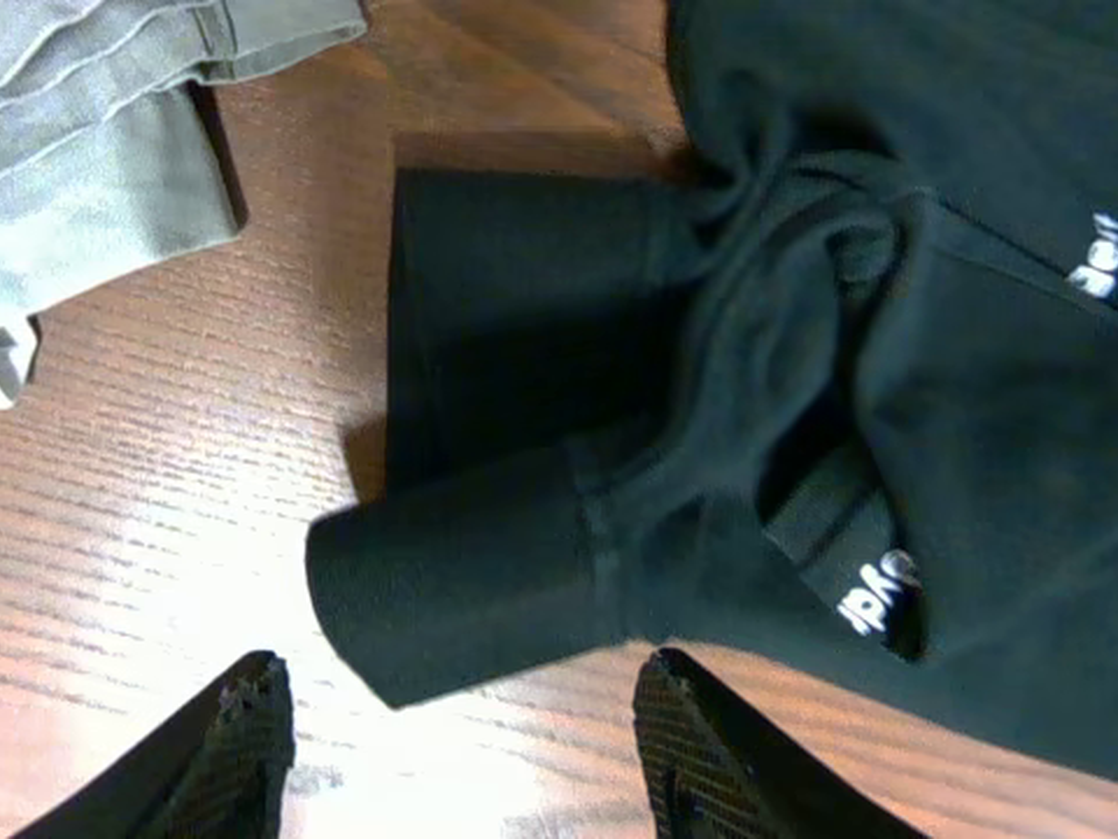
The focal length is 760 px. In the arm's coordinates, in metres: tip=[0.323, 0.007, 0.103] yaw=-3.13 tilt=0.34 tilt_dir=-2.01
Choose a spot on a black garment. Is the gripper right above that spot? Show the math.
Black garment: pixel (769, 374)
Going straight down, the gripper lands at: (407, 514)
Error right in the image ≈ 0.090 m
Error up in the image ≈ 0.033 m
Image right, in the arm's axes = (cos(yaw), sin(yaw)) = (cos(-3.13), sin(-3.13)) = (-1.000, -0.012)
Image up, in the arm's axes = (-sin(yaw), cos(yaw)) = (0.012, -1.000)
Move = error right × image right + error up × image up = 0.090 × (-1.000, -0.012) + 0.033 × (0.012, -1.000) = (-0.090, -0.034) m
Goal = tip + move = (0.323, 0.007) + (-0.090, -0.034) = (0.233, -0.027) m
Length of the move = √((-0.090)² + (-0.034)²) = 0.096 m
Lined up (within 0.02 m)? 0.096 ≥ 0.02, so no
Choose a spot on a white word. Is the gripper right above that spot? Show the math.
White word: pixel (1091, 278)
Going straight down, the gripper lands at: (407, 514)
Error right in the image ≈ 0.186 m
Error up in the image ≈ 0.058 m
Image right, in the arm's axes = (cos(yaw), sin(yaw)) = (cos(-3.13), sin(-3.13)) = (-1.000, -0.012)
Image up, in the arm's axes = (-sin(yaw), cos(yaw)) = (0.012, -1.000)
Move = error right × image right + error up × image up = 0.186 × (-1.000, -0.012) + 0.058 × (0.012, -1.000) = (-0.185, -0.060) m
Goal = tip + move = (0.323, 0.007) + (-0.185, -0.060) = (0.138, -0.053) m
Length of the move = √((-0.185)² + (-0.060)²) = 0.194 m
Lined up (within 0.02 m)? 0.194 ≥ 0.02, so no
